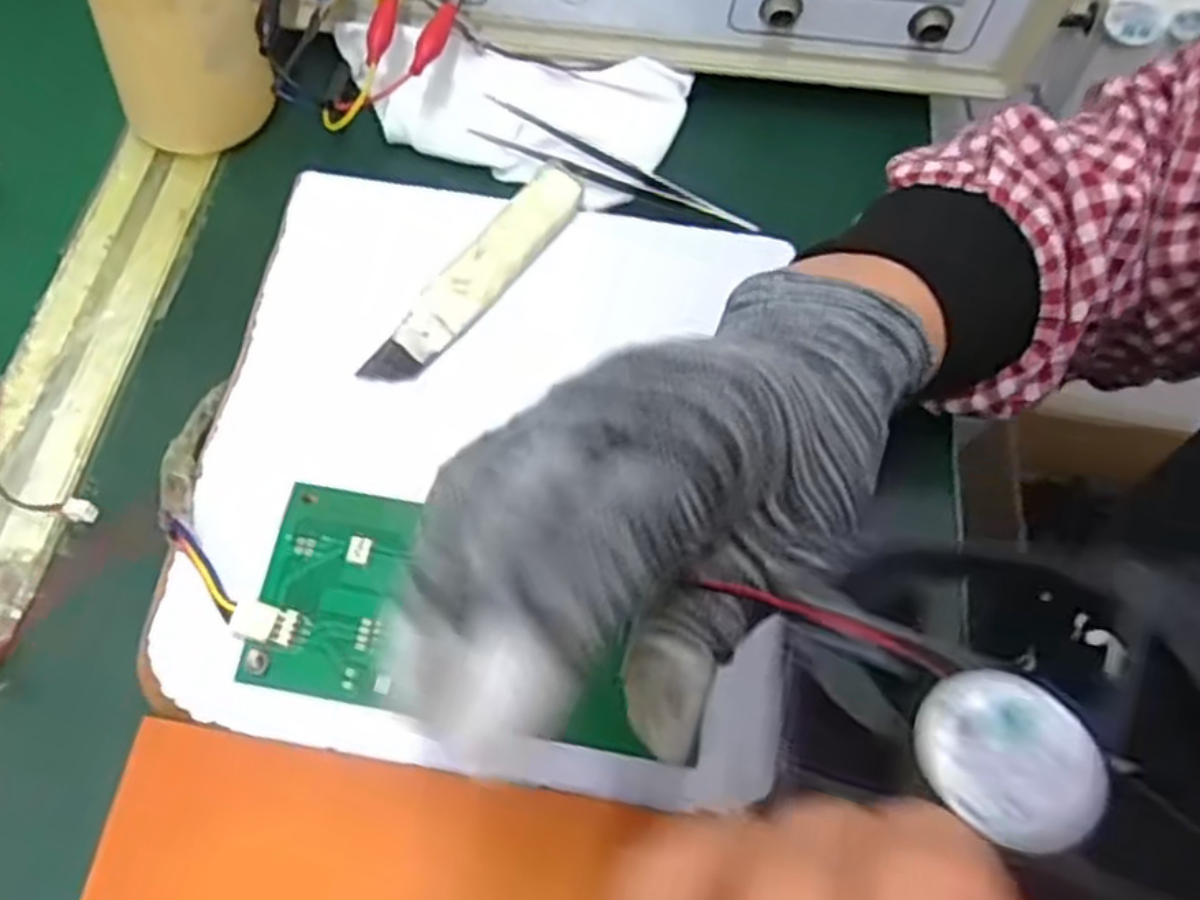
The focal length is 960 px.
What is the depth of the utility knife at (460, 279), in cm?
35.1
